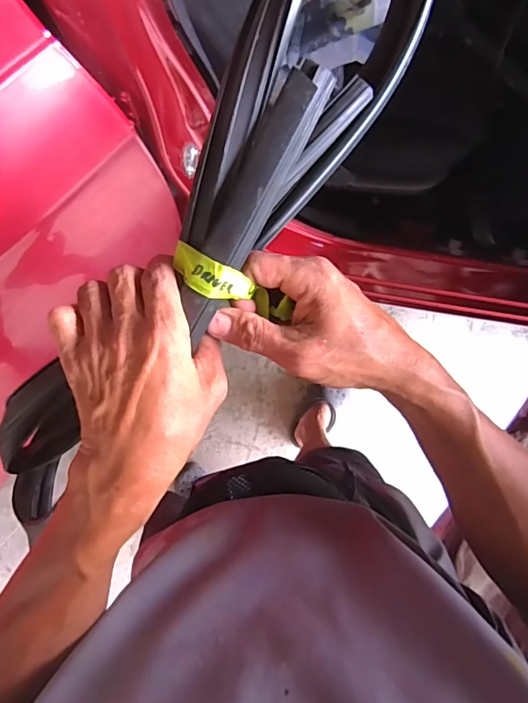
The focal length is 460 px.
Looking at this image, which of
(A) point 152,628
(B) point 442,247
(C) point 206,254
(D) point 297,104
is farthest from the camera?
(B) point 442,247

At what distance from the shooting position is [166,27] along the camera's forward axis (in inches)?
18.69

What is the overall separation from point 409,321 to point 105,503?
128.8 centimetres

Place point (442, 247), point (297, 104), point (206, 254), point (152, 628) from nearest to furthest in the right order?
point (297, 104)
point (206, 254)
point (152, 628)
point (442, 247)

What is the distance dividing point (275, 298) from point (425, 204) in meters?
0.888

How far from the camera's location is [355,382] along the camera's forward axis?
0.311 m

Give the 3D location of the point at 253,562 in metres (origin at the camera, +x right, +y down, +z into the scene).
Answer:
(-0.010, 0.159, 0.362)

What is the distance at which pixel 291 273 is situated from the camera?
0.297m

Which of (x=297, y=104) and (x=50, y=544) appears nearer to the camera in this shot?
(x=297, y=104)

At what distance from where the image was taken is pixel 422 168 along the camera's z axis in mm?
1025

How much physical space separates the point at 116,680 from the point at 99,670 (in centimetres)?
1.5

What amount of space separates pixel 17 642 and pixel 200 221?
0.286 m

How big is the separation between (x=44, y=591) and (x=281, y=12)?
36.2cm

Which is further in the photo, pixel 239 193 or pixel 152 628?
pixel 152 628

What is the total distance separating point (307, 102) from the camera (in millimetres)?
242

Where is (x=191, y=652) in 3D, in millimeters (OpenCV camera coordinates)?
(-44, 177, 283)

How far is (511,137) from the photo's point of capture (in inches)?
36.65

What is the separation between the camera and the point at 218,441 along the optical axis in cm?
134.5

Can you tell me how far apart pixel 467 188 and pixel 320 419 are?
2.161ft

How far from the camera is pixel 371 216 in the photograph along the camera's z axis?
44.24 inches

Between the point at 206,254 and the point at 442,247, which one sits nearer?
the point at 206,254

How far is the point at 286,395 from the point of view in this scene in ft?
4.489

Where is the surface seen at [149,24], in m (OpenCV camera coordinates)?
(-0.124, -0.352, 0.462)
